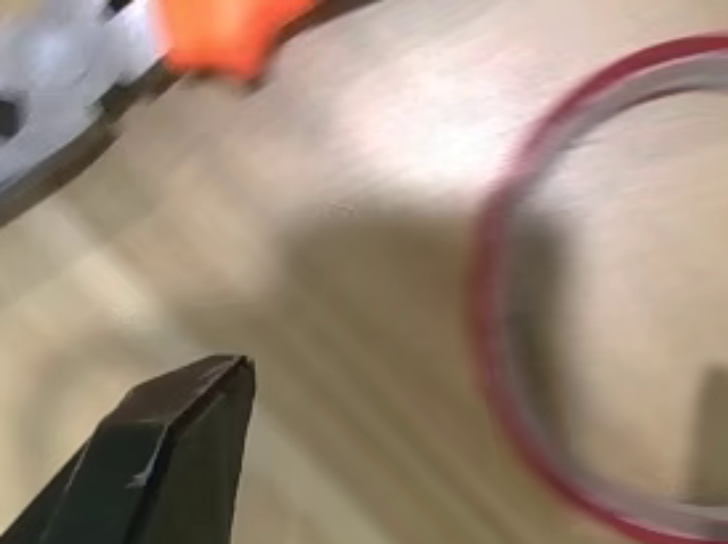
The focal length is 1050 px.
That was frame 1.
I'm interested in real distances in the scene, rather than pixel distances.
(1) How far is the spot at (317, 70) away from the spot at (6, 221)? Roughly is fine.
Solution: I'd say 2 inches.
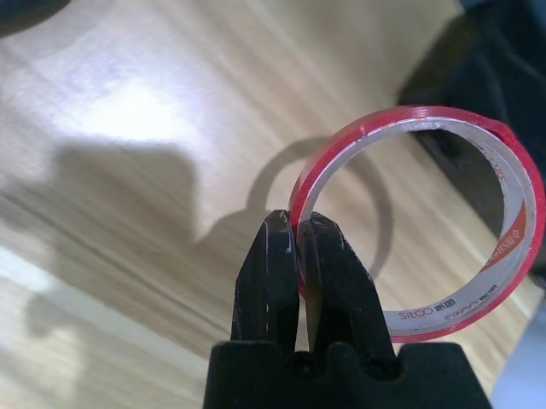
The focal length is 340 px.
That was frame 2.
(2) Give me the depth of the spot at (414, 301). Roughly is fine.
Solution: Looks like 8 inches.
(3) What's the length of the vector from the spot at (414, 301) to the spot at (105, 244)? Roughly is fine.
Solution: roughly 7 inches
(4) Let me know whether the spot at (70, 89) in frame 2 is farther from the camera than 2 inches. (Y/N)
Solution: Y
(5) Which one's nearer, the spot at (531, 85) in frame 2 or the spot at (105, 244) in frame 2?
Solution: Going with the spot at (105, 244) in frame 2.
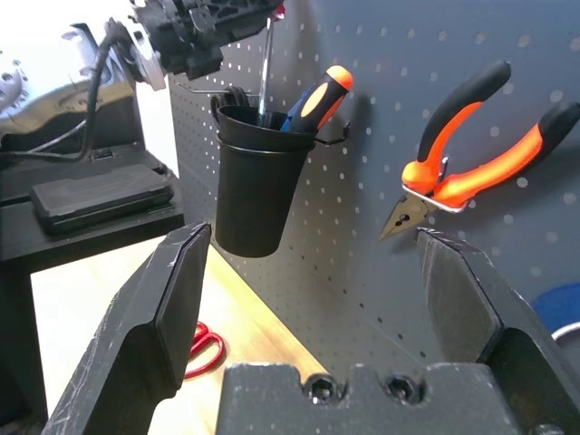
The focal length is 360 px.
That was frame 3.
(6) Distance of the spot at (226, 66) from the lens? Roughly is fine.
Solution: Approximately 18 inches.
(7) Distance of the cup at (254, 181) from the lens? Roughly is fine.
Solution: Close to 11 inches.
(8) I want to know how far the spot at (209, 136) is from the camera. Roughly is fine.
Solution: Around 22 inches.
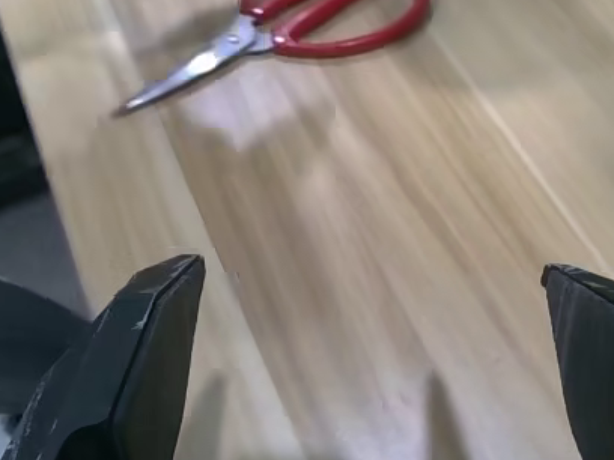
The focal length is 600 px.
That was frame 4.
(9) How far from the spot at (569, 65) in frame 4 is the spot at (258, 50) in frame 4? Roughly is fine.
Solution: roughly 6 inches
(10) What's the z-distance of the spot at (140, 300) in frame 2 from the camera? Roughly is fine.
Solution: Roughly 5 inches.
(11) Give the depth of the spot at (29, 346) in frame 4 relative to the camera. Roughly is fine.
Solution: It's 15 inches away.
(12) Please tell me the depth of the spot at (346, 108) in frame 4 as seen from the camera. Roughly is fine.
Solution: 11 inches.
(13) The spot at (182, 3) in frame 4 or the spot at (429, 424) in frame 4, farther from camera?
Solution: That would be the spot at (182, 3) in frame 4.
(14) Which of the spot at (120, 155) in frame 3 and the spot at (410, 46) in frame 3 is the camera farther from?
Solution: The spot at (120, 155) in frame 3 sits farther back.
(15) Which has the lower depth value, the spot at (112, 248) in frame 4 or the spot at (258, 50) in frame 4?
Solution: The spot at (112, 248) in frame 4 sits closer.
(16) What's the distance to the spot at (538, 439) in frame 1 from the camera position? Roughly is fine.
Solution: It's 7 inches away.
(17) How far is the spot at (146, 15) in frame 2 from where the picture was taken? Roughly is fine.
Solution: It's roughly 5 inches from the lens.
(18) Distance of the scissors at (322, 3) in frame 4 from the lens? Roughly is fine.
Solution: The camera is 12 inches from the scissors at (322, 3) in frame 4.
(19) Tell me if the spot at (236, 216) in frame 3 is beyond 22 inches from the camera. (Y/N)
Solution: N
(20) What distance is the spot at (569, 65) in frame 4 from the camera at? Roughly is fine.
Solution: Looks like 11 inches.
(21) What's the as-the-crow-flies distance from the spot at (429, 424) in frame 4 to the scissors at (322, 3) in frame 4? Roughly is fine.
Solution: roughly 8 inches
